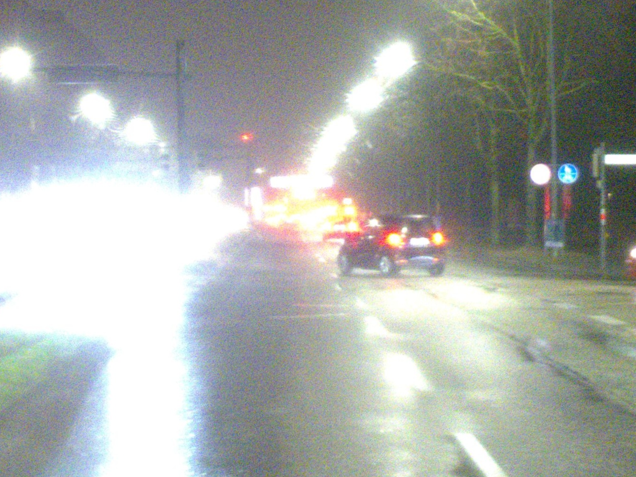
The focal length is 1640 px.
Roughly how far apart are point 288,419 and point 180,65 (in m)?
30.0

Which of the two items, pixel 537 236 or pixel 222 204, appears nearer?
pixel 222 204

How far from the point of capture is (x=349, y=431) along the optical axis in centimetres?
1193

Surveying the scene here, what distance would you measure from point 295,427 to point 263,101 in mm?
30761

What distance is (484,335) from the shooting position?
20.6m

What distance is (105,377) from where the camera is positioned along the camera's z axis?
15.5 m

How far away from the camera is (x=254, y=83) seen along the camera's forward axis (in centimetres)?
4216

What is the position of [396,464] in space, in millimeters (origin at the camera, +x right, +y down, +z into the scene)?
(500, 1437, 10457)

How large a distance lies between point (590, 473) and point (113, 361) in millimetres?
7770

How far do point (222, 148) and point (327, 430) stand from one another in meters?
30.7

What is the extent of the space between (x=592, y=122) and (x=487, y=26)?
7202mm

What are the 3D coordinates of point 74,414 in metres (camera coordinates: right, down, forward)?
(-1.86, 1.34, 12.51)

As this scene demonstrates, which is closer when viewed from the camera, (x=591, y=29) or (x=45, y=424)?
(x=45, y=424)

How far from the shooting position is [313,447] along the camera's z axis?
36.6ft

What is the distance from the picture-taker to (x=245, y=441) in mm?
11064

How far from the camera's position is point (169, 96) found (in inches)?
1652

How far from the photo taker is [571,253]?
52.8 metres

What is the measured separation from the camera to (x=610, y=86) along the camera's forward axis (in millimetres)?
52409

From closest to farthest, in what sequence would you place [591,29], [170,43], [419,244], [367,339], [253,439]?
[253,439], [367,339], [419,244], [170,43], [591,29]

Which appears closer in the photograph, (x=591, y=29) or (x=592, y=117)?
(x=592, y=117)

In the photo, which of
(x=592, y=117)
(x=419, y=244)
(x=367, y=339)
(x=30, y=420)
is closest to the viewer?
(x=30, y=420)

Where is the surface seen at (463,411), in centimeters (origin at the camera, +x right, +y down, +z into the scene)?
(115, 136, 1289)

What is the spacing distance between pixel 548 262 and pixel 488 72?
738 centimetres
